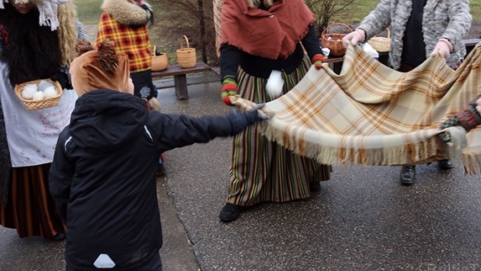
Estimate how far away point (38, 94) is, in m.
2.895
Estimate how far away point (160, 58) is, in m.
5.871
